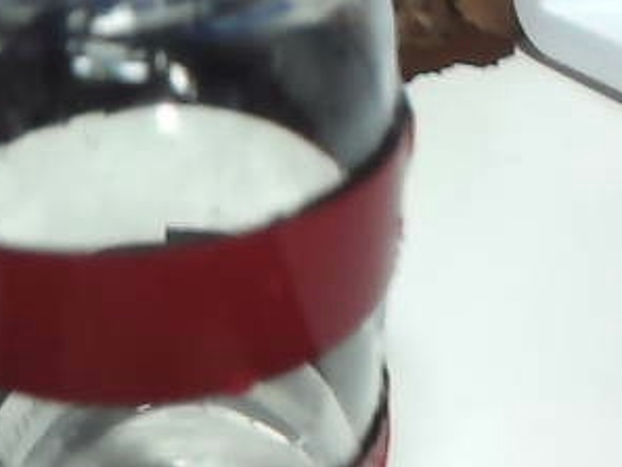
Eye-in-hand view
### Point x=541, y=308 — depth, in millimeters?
209 millimeters from the camera.

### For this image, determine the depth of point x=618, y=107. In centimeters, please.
27.3 centimeters, roughly.

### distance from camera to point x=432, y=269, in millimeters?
It's roughly 219 millimeters from the lens.

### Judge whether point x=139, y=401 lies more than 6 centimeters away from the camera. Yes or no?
Yes

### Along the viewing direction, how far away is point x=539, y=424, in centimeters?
About 18.5 centimeters.

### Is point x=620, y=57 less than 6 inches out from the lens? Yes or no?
No

